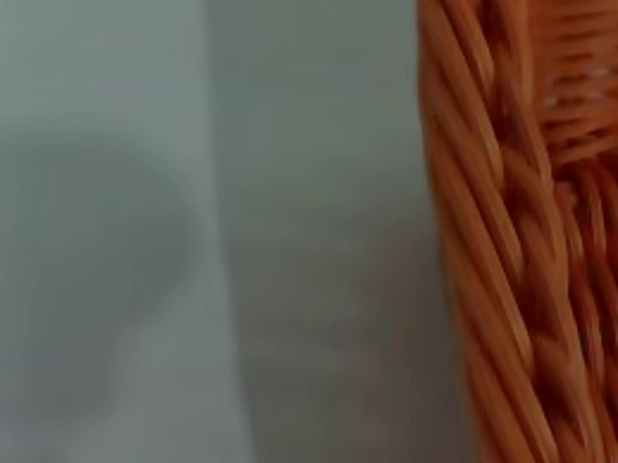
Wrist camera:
what depth is point 313,328 at
(in metres)
Answer:
0.273
what depth is point 289,292 at
(in metres)
Answer:
0.274
what depth is point 251,196 at
(in metres)
Answer:
0.279
what depth is point 385,457 at
(in metres)
Answer:
0.269
what depth is point 29,161 at
(in metres)
Answer:
0.269
what depth is point 72,320 at
(in metres)
Answer:
0.261
How much distance separates the camera from point 134,146? (in metres)
Answer:
0.276
